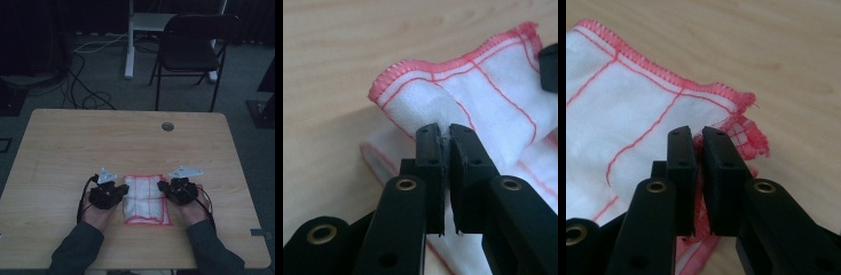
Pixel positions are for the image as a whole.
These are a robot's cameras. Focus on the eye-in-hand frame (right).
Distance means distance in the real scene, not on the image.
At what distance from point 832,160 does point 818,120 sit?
3.0cm

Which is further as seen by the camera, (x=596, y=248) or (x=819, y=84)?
(x=819, y=84)

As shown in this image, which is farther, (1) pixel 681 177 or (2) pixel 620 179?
(2) pixel 620 179

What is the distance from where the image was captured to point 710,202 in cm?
8.0

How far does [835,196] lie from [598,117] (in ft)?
0.455

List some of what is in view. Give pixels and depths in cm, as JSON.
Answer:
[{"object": "cloth", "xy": [625, 115], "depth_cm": 12.4}]

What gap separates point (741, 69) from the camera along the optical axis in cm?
20.5

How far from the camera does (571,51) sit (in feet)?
0.423

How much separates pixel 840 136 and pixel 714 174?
128 millimetres

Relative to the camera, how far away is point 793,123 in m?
0.178

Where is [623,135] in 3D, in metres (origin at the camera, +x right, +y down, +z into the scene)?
(-0.039, -0.001, 0.117)

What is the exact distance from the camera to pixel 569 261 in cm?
4.8

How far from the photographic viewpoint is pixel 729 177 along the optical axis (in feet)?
0.244

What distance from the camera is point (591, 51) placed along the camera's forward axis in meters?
0.134

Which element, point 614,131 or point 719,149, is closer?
point 719,149

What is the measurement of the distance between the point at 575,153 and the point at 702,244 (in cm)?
8.0

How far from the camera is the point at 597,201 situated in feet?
0.387

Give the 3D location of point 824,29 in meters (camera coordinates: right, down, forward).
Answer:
(0.105, -0.095, 0.233)
